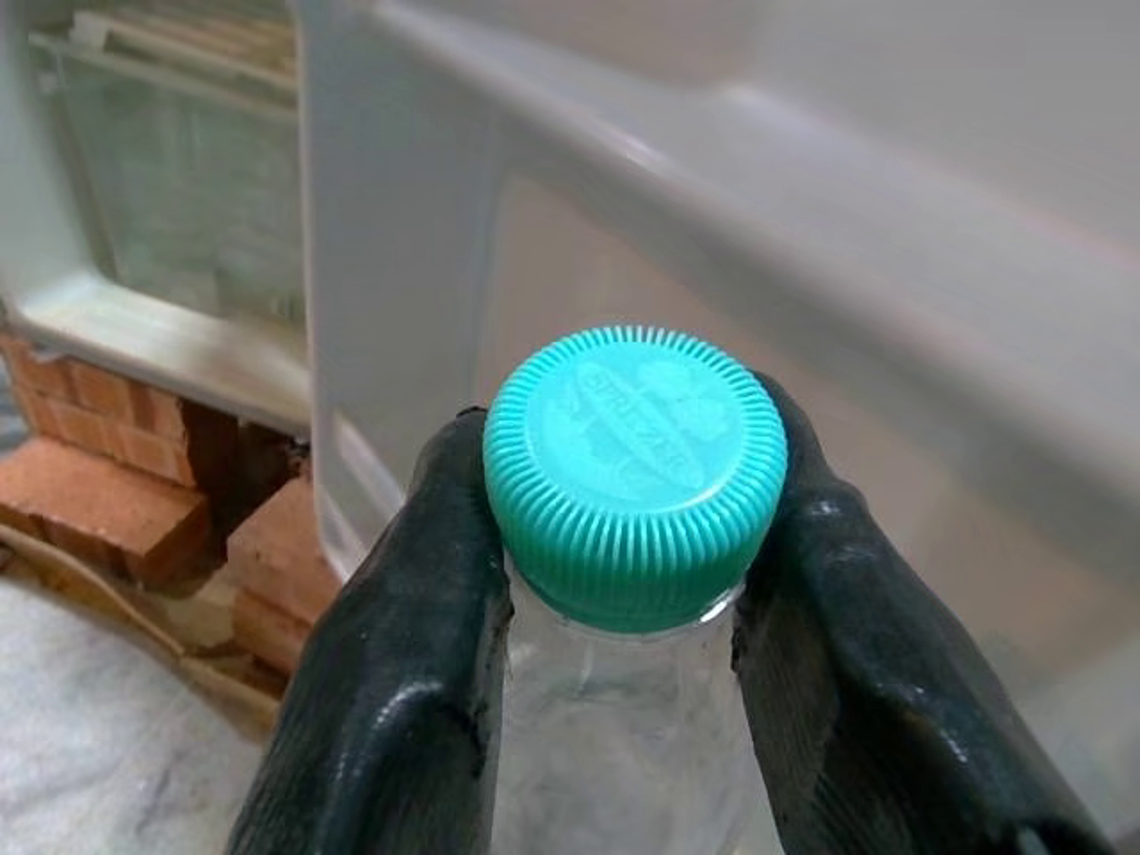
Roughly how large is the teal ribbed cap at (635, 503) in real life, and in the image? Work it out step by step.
True size ≈ 3.4 cm
Edge pixels: (635, 328), (635, 631)
Apparent size = 631 − 328 = 303 px
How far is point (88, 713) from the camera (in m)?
0.647
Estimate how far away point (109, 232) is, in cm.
67.3
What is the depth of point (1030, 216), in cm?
17.0
